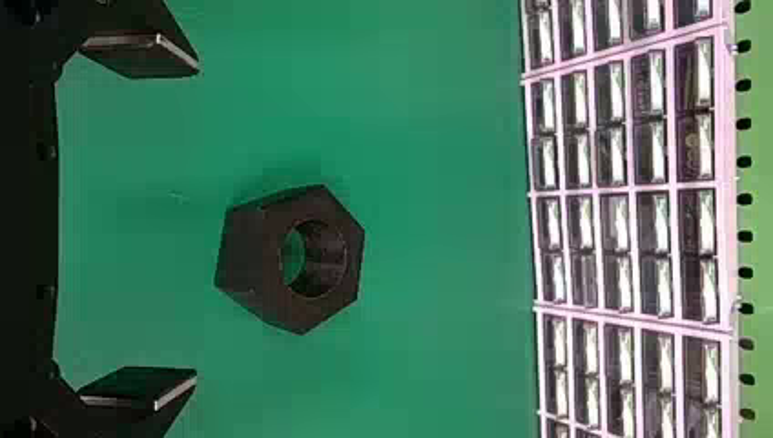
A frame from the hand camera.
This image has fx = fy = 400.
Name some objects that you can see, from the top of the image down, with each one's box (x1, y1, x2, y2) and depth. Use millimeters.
- pink grid tray: [521, 0, 738, 438]; 406 mm
- black hex nut: [215, 186, 365, 334]; 231 mm

